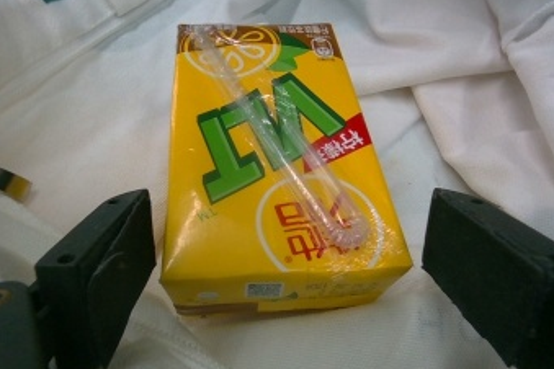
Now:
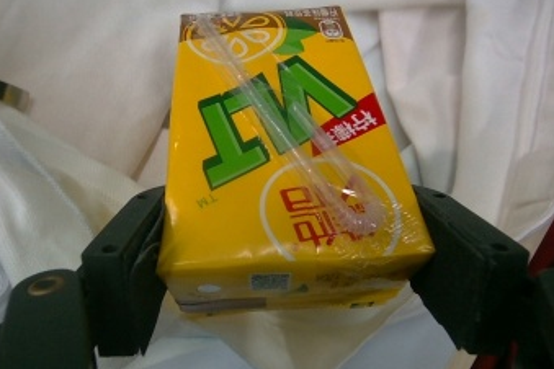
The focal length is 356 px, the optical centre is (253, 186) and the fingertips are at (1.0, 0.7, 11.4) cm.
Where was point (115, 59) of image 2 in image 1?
[131, 152]
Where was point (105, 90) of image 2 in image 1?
[114, 181]
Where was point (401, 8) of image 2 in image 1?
[436, 81]
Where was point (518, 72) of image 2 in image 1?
out of view
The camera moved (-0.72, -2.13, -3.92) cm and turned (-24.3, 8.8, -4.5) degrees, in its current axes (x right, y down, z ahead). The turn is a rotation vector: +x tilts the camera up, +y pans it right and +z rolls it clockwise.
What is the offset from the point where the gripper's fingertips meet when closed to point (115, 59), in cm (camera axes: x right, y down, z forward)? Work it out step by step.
In image 1: (131, 152)
Lens distortion: small
Corrected for the turn = (131, 152) rotated by (24.3, -8.8, 4.5) degrees = (50, -43)
Parallax in y = -43 - 59 = -102 px
Pixels from centre = -43 - 186 = -229 px
Depth = (focal length * move down - pixels from centre * move ahead) / parallax = (356 * (-2.13) - (-229) * (-3.92)) / (-102) = (-758.28 - 897.68) / (-102) = -1655.96 / (-102) = 16.2 cm
Right of the camera = (x - centre x) * depth / focal length = (115 - 253) * 16.2 / 356 = -6.3 cm
Down from the camera = (y - centre y) * depth / focal length = (59 - 186) * 16.2 / 356 = -5.8 cm
From the fingertips = (right, down, depth) - fingertips = (-6.3, -5.8, 16.2) - (1.0, 0.7, 11.4) = (-7.3, -6.5, 4.8) cm
Between the fingers? no
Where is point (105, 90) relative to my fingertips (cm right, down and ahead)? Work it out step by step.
In image 1: (114, 181)
Lens distortion: small
Corrected for the turn = (114, 181) rotated by (24.3, -8.8, 4.5) degrees = (32, -5)
Parallax in y = -5 - 90 = -95 px
Pixels from centre = -5 - 186 = -191 px
Depth = (focal length * move down - pixels from centre * move ahead) / parallax = (356 * (-2.13) - (-191) * (-3.92)) / (-95) = (-758.28 - 748.72) / (-95) = -1507 / (-95) = 15.9 cm
Right of the camera = (x - centre x) * depth / focal length = (105 - 253) * 15.9 / 356 = -6.6 cm
Down from the camera = (y - centre y) * depth / focal length = (90 - 186) * 15.9 / 356 = -4.3 cm
From the fingertips = (right, down, depth) - fingertips = (-6.6, -4.3, 15.9) - (1.0, 0.7, 11.4) = (-7.6, -5.0, 4.5) cm
Between the fingers? no
